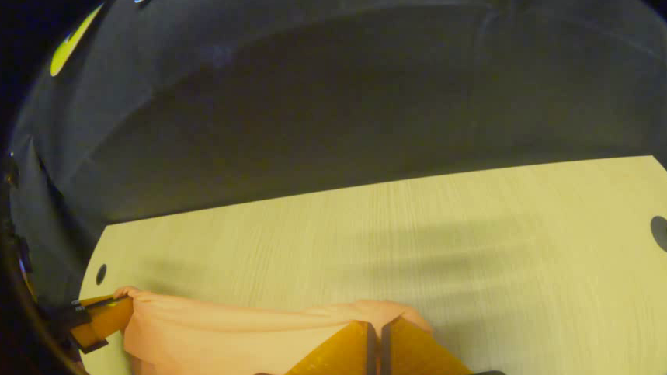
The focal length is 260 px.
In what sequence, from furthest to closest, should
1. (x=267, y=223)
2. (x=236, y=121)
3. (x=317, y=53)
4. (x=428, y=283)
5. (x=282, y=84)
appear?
(x=267, y=223) → (x=236, y=121) → (x=282, y=84) → (x=317, y=53) → (x=428, y=283)

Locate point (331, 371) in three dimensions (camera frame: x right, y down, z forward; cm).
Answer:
(-0.5, 8.2, 7.4)

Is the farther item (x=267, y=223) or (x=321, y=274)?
(x=267, y=223)

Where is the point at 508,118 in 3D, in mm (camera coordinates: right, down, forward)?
(184, -91, 211)

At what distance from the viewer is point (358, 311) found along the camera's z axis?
171 millimetres

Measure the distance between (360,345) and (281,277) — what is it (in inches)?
5.98

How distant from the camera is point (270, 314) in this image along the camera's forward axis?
0.19 metres

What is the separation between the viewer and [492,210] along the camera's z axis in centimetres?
21.3

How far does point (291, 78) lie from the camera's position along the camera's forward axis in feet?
0.74

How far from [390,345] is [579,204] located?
0.26 m

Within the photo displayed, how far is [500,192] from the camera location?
0.23 metres

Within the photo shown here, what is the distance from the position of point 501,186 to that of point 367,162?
0.16 m

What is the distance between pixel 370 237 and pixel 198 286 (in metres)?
0.22

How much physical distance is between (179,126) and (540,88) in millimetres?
433

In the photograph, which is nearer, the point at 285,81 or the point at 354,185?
the point at 285,81

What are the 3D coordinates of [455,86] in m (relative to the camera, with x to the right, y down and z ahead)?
(0.113, -0.115, 0.204)

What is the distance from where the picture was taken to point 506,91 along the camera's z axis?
19.1 cm

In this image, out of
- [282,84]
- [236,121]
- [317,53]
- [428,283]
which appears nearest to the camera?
[428,283]

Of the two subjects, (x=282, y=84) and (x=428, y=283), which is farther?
(x=282, y=84)

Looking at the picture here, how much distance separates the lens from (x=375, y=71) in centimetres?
20.9

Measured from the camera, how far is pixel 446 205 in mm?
240

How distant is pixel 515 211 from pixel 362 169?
18.2 cm

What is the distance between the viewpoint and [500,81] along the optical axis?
0.18 meters
